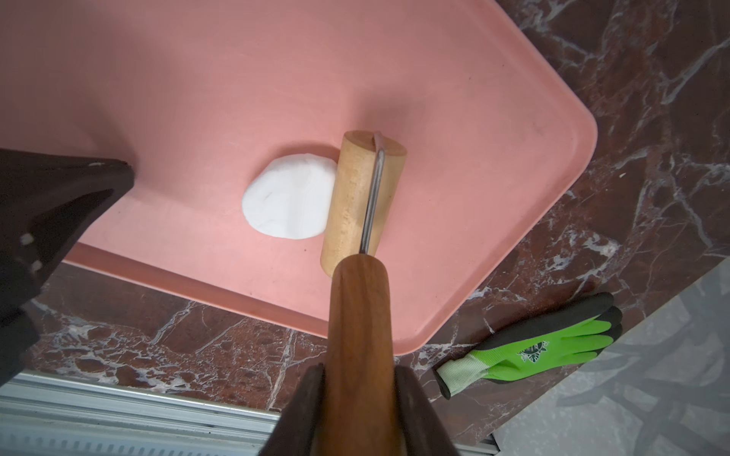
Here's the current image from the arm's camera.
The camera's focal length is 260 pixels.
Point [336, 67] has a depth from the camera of 16.0 centimeters.
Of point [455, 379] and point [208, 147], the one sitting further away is point [455, 379].
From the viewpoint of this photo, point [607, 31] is 17.6 centimeters away.
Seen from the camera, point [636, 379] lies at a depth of 39.5 centimeters.
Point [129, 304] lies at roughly 22.3 centimeters from the camera.
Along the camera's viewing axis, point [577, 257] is 27.9 centimeters out.
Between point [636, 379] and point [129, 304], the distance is 67.1 centimeters.
